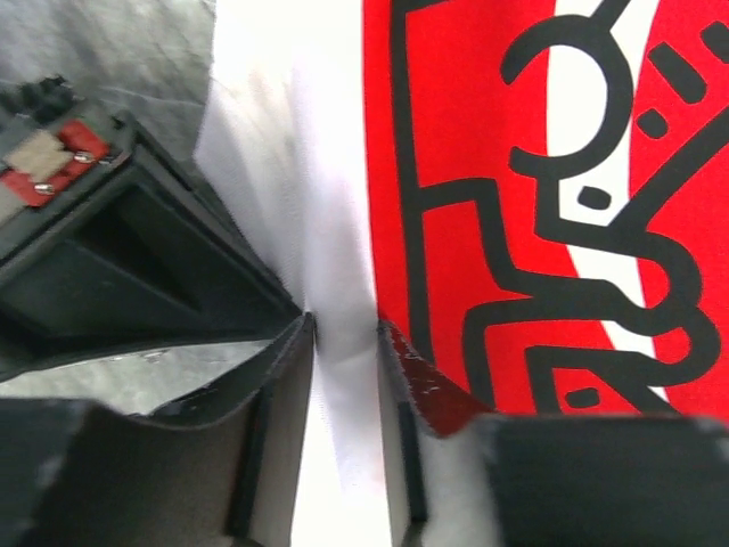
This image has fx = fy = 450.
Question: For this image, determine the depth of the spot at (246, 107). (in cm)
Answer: 15.5 centimeters.

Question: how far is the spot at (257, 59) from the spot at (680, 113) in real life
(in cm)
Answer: 13.1 centimeters.

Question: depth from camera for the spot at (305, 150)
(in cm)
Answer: 14.8 centimeters.

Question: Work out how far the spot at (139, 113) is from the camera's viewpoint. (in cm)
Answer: 15.6 centimeters.

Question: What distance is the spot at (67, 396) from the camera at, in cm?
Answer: 17.4 centimeters.

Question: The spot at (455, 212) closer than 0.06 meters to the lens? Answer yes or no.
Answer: No.

